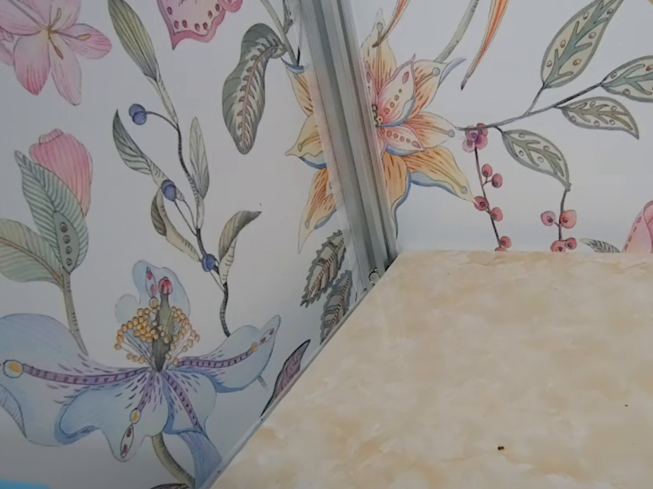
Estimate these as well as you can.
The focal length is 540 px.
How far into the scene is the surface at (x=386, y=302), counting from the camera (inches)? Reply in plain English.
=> About 18.3in.
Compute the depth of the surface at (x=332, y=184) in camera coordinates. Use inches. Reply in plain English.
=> Approximately 21.3in.
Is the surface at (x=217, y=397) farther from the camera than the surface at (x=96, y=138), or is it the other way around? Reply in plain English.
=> Looks like the surface at (x=217, y=397).
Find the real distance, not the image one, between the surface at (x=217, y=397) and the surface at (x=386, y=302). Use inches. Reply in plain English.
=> 6.1in
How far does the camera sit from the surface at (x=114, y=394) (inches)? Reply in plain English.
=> The depth is 13.9in.
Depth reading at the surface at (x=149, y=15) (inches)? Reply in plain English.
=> Roughly 14.5in from the viewpoint.
